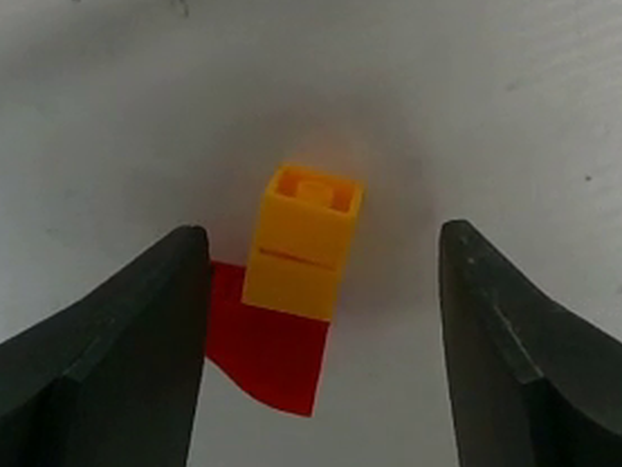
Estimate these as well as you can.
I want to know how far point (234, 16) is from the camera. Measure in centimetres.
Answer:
15.2 centimetres
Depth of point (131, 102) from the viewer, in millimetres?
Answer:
161 millimetres
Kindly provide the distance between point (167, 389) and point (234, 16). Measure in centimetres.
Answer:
6.5 centimetres
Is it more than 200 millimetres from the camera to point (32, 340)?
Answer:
no
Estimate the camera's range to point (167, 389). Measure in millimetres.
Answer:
122 millimetres
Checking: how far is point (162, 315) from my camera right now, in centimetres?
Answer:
11.8 centimetres
